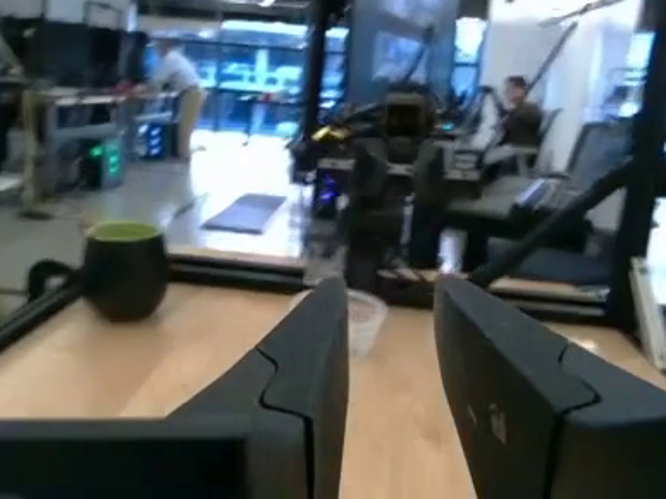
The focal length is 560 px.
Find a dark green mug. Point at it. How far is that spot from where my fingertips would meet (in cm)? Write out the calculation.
Where the fingertips would meet: at (386, 292), depth ≈ 11.0 cm
Dark green mug: at (121, 277), depth ≈ 62.7 cm
Ahead = object depth - fingertip depth = 62.7 - 11.0 = 51.7 cm
Right of the fingertips ≈ -25.1 cm
Down from the fingertips ≈ 7.5 cm
Distance = sqrt(ahead^2 + right^2 + down^2) = sqrt(51.7^2 + (-25.1)^2 + 7.5^2) = 58.0 cm
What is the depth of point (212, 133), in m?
5.46
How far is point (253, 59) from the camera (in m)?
5.27
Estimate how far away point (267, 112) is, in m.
5.33
